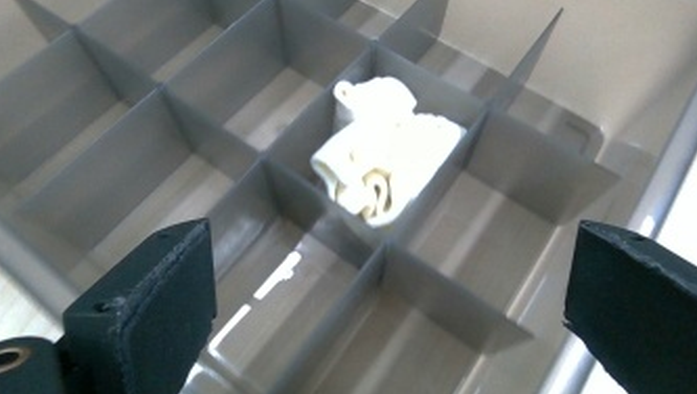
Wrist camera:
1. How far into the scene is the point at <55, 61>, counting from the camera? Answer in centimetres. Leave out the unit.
21.5
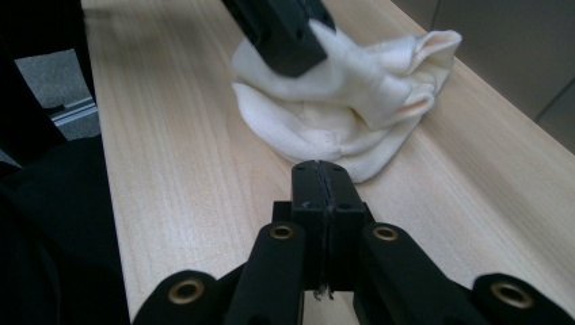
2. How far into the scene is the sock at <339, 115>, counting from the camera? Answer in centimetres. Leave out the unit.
12.8
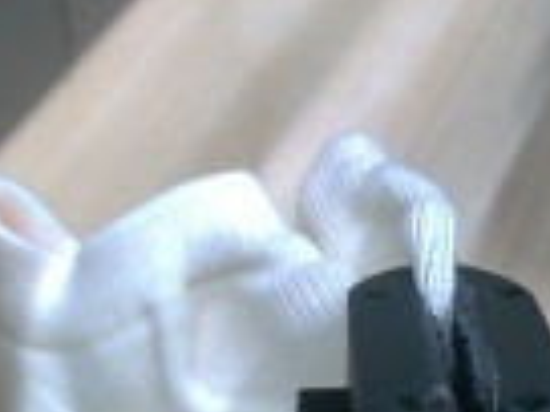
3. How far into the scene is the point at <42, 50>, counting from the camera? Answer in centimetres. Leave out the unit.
17.2
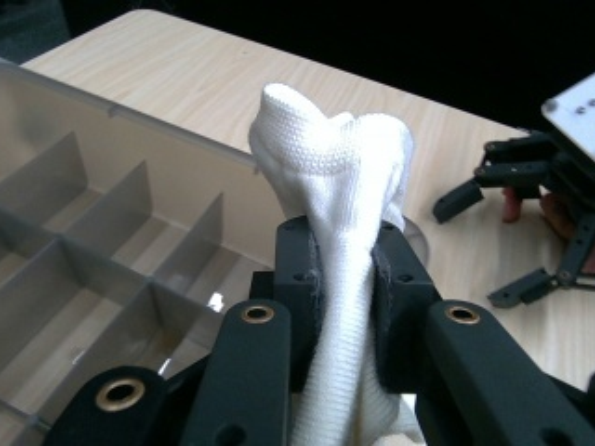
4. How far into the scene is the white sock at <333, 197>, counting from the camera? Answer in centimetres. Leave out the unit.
9.7
